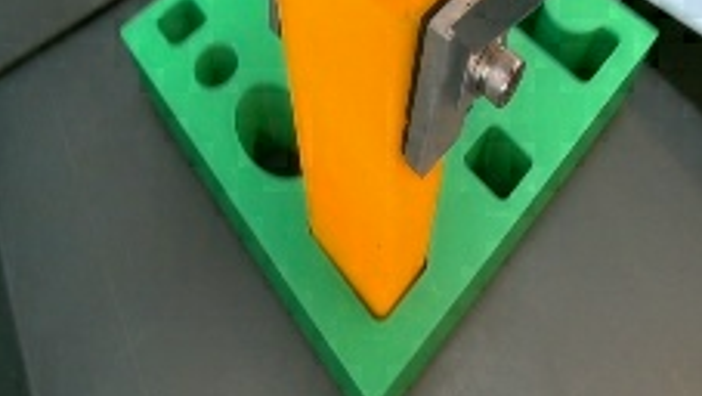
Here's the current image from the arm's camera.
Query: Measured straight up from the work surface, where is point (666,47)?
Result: Its height is 16 mm.
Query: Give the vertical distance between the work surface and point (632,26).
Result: It's 50 mm up.
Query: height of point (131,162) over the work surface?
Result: It's 0 mm up.
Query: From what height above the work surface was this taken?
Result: The camera is at 262 mm.
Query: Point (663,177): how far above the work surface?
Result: Its height is 0 mm.
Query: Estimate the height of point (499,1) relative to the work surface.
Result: It's 188 mm up.
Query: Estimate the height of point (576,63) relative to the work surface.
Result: Its height is 27 mm.
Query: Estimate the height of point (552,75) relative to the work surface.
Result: Its height is 50 mm.
